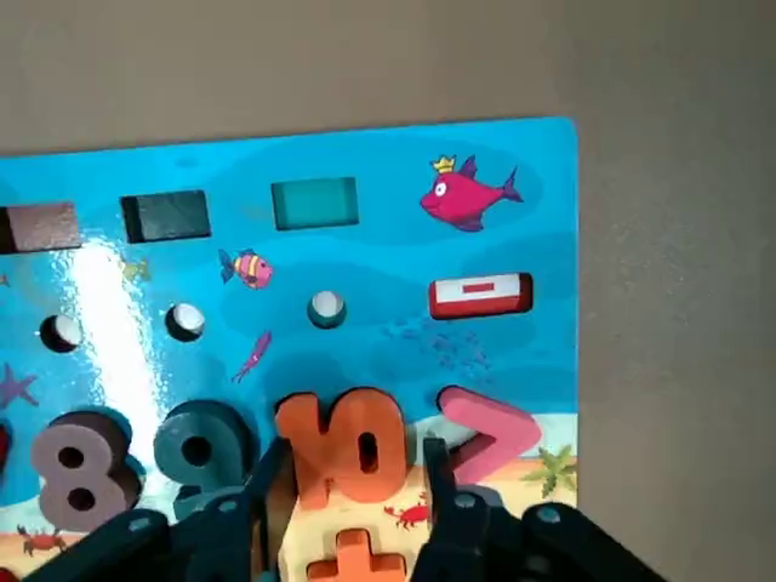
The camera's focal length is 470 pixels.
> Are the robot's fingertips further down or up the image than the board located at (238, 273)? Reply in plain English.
In the image, the robot's fingertips appear further down.
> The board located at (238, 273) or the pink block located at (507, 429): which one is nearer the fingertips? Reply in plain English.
Between the board and the pink block located at (507, 429), the end effector is closest to the pink block.
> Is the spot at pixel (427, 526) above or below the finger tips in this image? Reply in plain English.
In the image, the spot at pixel (427, 526) is below the finger tips.
